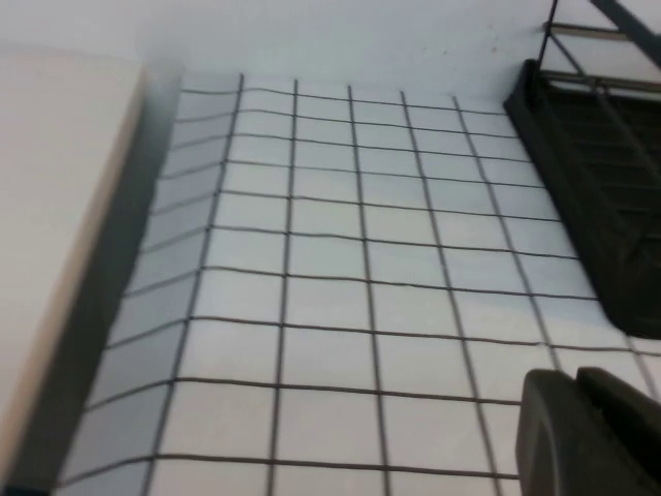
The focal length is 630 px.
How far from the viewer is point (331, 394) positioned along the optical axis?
13.08 inches

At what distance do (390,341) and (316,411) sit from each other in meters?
0.068

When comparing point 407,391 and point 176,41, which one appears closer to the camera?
point 407,391

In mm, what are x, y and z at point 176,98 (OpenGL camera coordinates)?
(-151, 150, -609)

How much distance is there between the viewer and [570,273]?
0.442 metres

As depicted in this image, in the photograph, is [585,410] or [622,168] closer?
[585,410]

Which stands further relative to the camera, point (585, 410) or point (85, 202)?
point (85, 202)

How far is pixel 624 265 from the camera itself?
1.349 feet

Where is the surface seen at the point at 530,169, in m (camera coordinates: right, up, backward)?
(0.169, 0.072, -0.541)

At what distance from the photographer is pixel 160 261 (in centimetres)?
39.7

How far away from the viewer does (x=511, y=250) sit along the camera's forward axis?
0.452 m

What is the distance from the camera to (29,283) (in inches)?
14.38

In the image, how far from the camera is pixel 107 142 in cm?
49.0

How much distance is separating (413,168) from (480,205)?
6.3cm

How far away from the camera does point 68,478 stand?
0.286 meters

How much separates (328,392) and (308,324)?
47 mm

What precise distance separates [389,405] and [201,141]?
27.8 cm

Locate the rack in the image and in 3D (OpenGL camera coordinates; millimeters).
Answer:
[609,207], at (193, 33, -441)
